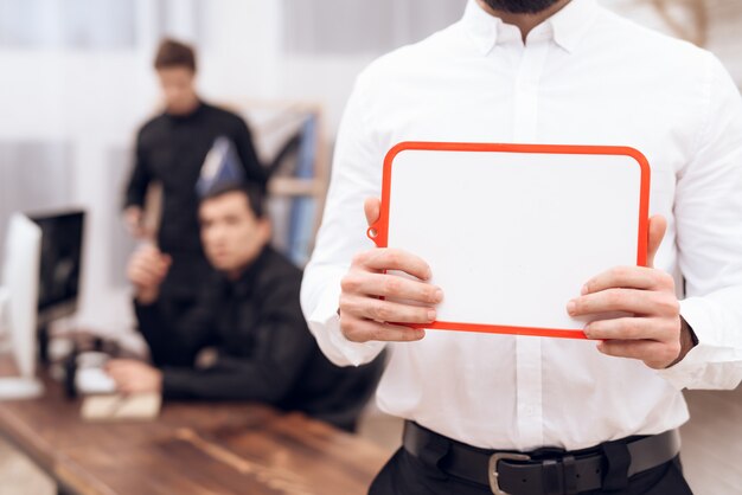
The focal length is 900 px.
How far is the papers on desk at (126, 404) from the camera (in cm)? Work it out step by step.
Edges: (80, 408), (161, 405)
Physical span ≈ 18.2 cm
Apparent span = √((161 - 80)² + (408 - 405)²) = 81 px
Distance = focal length · physical span / apparent span = 900 · 18.2 / 81 = 202.2 cm
